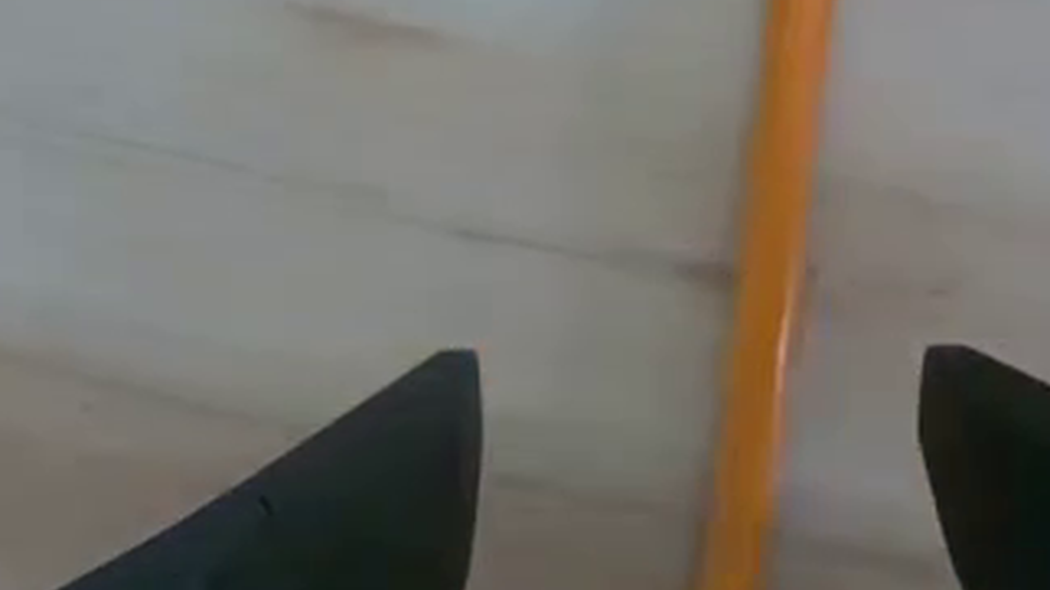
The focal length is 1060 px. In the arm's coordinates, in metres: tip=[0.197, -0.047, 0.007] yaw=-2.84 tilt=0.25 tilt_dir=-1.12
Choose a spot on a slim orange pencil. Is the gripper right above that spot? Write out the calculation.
Slim orange pencil: at (784, 197)
Spot straight below the gripper: (692, 330)
Offset right in the image ≈ 0.011 m
Offset up in the image ≈ 0.016 m
Image right, in the arm's axes = (cos(yaw), sin(yaw)) = (cos(-2.84), sin(-2.84)) = (-0.955, -0.297)
Image up, in the arm's axes = (-sin(yaw), cos(yaw)) = (0.297, -0.955)
Move = offset right × image right + offset up × image up = 0.011 × (-0.955, -0.297) + 0.016 × (0.297, -0.955) = (-0.006, -0.019) m
New position = tip + move = (0.197, -0.047) + (-0.006, -0.019) = (0.191, -0.066) m
Length of the move = √((-0.006)² + (-0.019)²) = 0.01992 m
Lined up (within 0.02 m)? 0.01992 < 0.02, so yes
